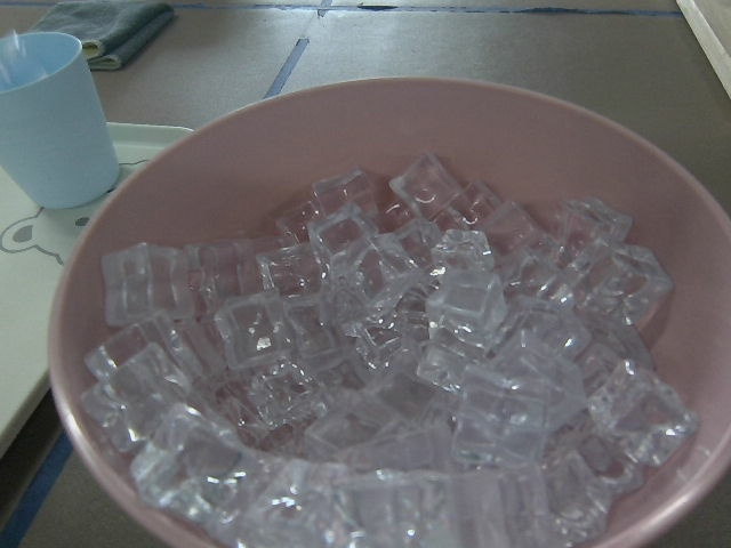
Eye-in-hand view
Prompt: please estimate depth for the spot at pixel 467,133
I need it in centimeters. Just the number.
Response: 23.1

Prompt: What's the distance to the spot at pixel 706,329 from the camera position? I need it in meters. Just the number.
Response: 0.160

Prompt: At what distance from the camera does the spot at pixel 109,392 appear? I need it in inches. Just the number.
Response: 5.6

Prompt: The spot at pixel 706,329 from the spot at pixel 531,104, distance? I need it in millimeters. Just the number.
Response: 107

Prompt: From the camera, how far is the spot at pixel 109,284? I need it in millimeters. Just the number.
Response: 174

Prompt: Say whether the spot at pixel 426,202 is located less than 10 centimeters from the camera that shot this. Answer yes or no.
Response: No

